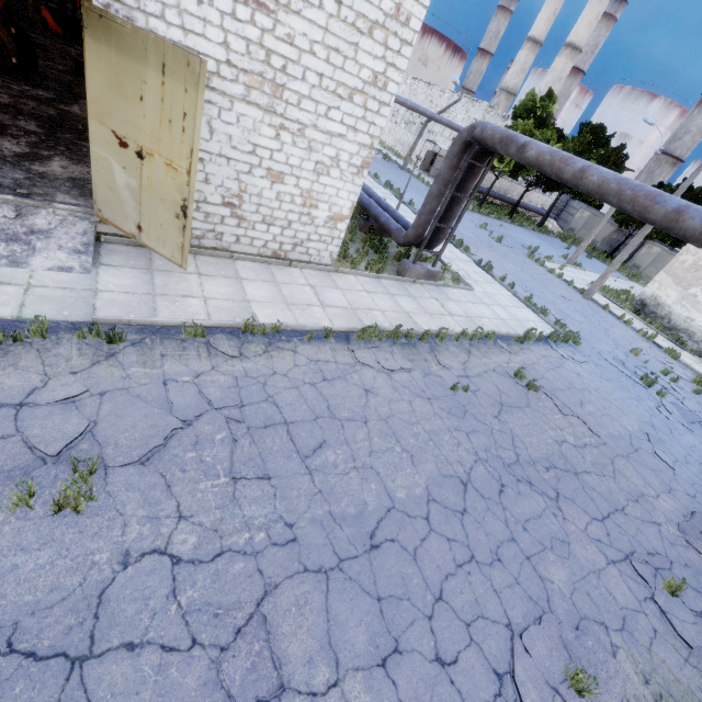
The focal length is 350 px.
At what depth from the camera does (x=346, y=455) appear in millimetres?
6062

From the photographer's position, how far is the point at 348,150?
9523 mm

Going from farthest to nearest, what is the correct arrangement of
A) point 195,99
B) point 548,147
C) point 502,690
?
point 548,147
point 195,99
point 502,690

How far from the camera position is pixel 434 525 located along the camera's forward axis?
18.5 feet

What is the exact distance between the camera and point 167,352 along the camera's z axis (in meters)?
6.37

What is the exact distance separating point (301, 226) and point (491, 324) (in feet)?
25.2

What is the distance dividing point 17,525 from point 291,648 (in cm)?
321

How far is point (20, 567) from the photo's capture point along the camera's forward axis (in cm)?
351

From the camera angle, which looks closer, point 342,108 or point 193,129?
point 193,129

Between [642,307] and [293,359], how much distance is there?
2548cm

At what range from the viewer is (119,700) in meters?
3.13

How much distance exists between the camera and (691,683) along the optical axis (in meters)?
5.18

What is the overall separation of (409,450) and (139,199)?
7.58 meters

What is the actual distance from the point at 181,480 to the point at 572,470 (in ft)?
26.7

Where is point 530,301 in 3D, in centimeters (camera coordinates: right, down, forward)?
(826, -230, 1617)

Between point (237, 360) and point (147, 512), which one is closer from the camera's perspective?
point (147, 512)

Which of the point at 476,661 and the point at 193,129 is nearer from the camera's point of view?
the point at 476,661

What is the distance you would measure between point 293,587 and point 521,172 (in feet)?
124

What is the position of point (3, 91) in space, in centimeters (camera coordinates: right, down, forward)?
(-1172, -876, 1185)

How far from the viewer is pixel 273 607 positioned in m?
4.06

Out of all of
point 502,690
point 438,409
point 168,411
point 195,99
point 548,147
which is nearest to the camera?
point 502,690

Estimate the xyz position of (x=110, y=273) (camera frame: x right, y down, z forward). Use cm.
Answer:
(-511, -164, 745)

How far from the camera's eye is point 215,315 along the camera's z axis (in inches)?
302
